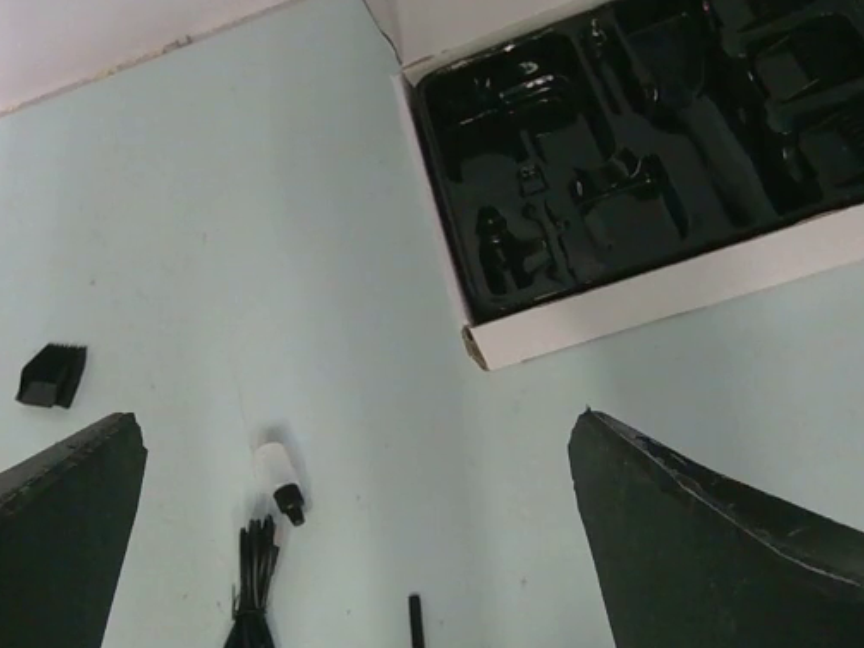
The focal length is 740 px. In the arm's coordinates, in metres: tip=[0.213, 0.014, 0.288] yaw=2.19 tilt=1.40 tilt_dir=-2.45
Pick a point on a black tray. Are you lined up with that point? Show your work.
Black tray: pixel (718, 109)
Going straight down, the gripper lands at: (546, 616)
Error right in the image ≈ 0.132 m
Error up in the image ≈ 0.254 m
Image right, in the arm's axes = (cos(yaw), sin(yaw)) = (cos(2.19), sin(2.19)) = (-0.580, 0.814)
Image up, in the arm's axes = (-sin(yaw), cos(yaw)) = (-0.814, -0.580)
Move = error right × image right + error up × image up = 0.132 × (-0.580, 0.814) + 0.254 × (-0.814, -0.580) = (-0.283, -0.040) m
New position = tip + move = (0.213, 0.014) + (-0.283, -0.040) = (-0.070, -0.026) m
Length of the move = √((-0.283)² + (-0.040)²) = 0.286 m
Lined up (within 0.02 m)? 0.286 ≥ 0.02, so no
